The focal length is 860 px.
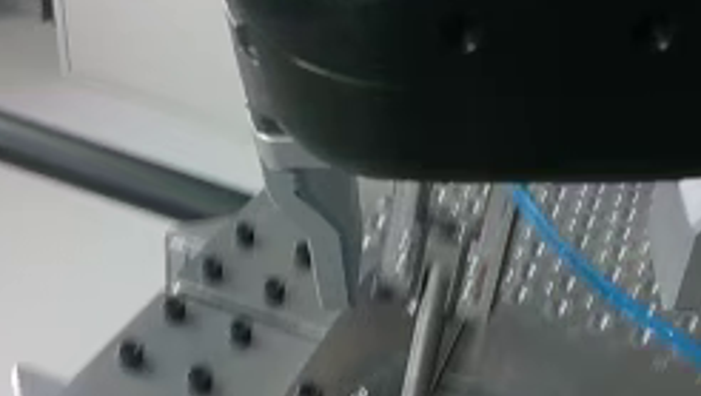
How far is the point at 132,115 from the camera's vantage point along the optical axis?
1.859 meters

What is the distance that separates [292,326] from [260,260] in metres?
0.045

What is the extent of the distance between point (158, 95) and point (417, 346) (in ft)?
5.617

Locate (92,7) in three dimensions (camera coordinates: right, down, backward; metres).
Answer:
(-0.512, -0.381, -1.831)

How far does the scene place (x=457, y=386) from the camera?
1.137 ft

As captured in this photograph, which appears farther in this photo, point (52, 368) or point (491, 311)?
point (52, 368)

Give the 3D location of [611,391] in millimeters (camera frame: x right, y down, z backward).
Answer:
(109, 81, -352)

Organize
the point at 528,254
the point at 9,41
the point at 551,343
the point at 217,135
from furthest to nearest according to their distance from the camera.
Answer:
the point at 9,41
the point at 217,135
the point at 528,254
the point at 551,343

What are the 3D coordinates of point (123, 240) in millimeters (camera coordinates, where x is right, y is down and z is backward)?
(-383, 74, -1525)

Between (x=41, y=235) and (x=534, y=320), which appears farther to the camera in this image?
(x=41, y=235)

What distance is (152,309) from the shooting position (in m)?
0.368

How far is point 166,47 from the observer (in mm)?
1805

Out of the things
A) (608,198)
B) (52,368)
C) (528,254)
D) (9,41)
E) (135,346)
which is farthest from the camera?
(9,41)

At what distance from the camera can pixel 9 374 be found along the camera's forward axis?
1.257 meters

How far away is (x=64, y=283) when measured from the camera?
4.677ft

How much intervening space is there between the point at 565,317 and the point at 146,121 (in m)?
1.556

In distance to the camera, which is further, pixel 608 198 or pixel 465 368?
pixel 608 198

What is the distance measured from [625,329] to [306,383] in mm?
154

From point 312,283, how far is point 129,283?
1105 millimetres

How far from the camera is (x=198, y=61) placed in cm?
179.1

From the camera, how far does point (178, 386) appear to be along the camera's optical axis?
335 millimetres

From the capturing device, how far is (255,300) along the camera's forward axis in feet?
1.243

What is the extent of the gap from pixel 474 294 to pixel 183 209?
0.181 meters
